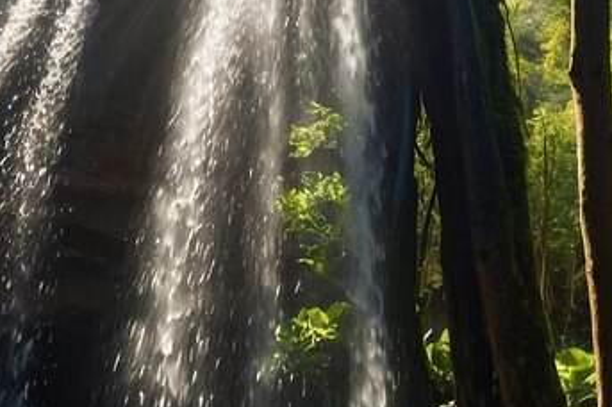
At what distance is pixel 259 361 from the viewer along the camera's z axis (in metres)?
7.44

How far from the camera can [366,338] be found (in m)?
5.88

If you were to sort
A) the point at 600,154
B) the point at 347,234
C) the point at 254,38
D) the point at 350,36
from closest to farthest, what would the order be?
the point at 600,154
the point at 347,234
the point at 350,36
the point at 254,38

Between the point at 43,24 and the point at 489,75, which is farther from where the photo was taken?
the point at 43,24

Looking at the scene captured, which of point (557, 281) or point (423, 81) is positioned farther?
point (557, 281)

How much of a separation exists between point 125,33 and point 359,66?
362 cm

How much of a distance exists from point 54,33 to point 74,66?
0.74 meters

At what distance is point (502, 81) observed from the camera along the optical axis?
5.64 metres

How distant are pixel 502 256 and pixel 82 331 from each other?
6.90m

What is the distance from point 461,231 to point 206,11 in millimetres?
4974

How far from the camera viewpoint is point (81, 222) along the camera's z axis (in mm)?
9255

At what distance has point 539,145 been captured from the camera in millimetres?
10675

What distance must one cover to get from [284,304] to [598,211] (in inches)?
135

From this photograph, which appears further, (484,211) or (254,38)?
(254,38)

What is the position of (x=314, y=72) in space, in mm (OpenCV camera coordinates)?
(89, -1352, 8036)

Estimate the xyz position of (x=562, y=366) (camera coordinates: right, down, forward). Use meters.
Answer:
(2.63, 1.67, 7.78)

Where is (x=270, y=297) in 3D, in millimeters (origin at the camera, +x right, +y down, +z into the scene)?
(-366, 958, 7738)

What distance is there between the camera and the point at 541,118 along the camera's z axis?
10.6 m

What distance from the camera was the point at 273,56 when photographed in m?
8.51

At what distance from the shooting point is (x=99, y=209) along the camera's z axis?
929 centimetres

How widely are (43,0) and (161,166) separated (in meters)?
3.04

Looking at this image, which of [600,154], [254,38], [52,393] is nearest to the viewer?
[600,154]

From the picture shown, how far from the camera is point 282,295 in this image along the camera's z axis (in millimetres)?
7517
